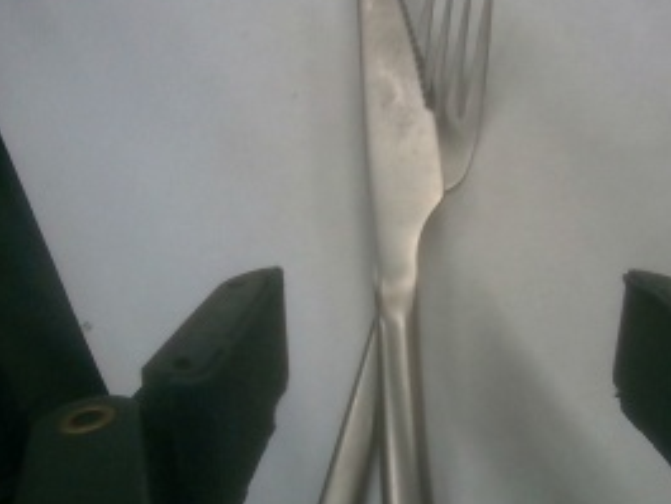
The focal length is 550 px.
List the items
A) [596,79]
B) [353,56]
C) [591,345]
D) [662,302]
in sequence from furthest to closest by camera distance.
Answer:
1. [353,56]
2. [596,79]
3. [591,345]
4. [662,302]

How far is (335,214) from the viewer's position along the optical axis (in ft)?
0.542

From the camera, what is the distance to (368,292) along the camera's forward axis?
0.156 m

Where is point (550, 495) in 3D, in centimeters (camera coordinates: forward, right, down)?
(13.0, 5.3, 6.0)

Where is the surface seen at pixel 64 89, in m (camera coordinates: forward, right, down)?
(0.202, -0.092, -0.056)

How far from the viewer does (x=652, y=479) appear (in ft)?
0.410

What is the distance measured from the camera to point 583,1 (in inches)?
6.65

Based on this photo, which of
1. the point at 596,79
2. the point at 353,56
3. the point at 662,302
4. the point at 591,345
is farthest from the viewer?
the point at 353,56

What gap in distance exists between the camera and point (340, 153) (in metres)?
0.171

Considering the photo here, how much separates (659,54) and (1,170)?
0.291 meters

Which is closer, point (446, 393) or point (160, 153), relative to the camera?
point (446, 393)

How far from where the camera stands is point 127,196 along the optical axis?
18.3 centimetres

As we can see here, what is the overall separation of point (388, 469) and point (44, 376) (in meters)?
0.156

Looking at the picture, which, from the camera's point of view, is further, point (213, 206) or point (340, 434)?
point (213, 206)

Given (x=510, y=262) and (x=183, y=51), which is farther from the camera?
(x=183, y=51)

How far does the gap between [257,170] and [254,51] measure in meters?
0.044

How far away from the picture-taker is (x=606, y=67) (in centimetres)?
16.0

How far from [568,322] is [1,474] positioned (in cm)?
20.4

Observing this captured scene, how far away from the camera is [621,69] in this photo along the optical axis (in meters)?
0.159

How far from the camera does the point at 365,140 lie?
154 mm

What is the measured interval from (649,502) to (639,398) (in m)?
0.059

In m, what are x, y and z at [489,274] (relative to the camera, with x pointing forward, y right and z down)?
(0.150, 0.043, 0.006)

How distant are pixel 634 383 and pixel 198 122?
0.151 metres
